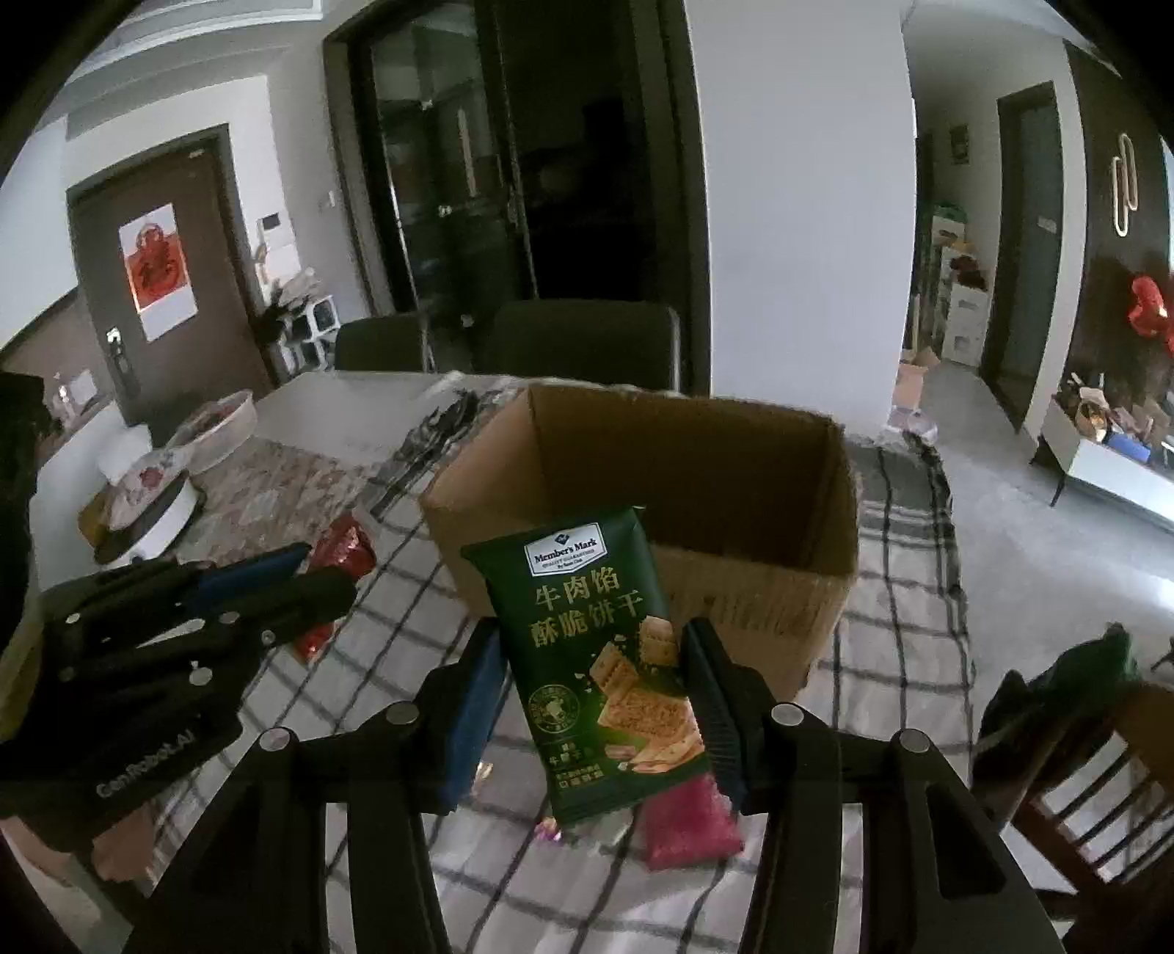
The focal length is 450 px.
75 mm: is the green packet located at x=588, y=637 wider than that? Return a boolean.
false
